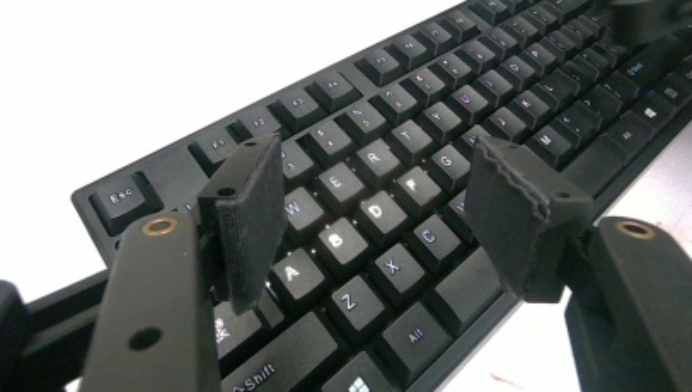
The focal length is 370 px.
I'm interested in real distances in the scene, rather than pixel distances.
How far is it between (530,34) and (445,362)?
0.567 ft

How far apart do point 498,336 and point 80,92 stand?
0.691ft

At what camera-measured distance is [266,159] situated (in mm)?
93

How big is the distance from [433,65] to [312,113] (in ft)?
0.222

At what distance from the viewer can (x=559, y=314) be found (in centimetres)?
14.2

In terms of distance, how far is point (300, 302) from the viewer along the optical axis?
4.66 inches

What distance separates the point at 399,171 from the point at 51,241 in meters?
0.134

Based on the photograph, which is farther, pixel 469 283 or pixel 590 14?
pixel 590 14

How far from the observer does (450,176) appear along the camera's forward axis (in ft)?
0.477

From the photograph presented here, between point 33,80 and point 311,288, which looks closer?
point 311,288

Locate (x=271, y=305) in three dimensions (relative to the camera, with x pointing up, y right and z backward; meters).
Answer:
(-0.034, -0.023, -0.116)

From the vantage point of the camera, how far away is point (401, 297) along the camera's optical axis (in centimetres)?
12.2

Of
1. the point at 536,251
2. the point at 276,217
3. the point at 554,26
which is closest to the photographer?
the point at 536,251

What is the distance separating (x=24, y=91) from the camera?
0.171 meters

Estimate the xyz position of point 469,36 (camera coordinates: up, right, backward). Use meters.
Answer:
(0.084, 0.065, -0.194)

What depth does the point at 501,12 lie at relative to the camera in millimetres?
203

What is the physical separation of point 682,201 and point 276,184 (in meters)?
0.197

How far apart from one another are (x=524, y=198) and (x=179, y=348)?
0.219 ft

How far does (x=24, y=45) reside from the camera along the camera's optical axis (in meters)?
0.185

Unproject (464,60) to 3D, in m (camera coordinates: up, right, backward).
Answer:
(0.068, 0.060, -0.185)

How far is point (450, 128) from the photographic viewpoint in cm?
15.8

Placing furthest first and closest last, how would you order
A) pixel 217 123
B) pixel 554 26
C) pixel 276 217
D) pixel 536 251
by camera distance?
pixel 554 26
pixel 217 123
pixel 276 217
pixel 536 251

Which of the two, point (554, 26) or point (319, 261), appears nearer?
point (319, 261)
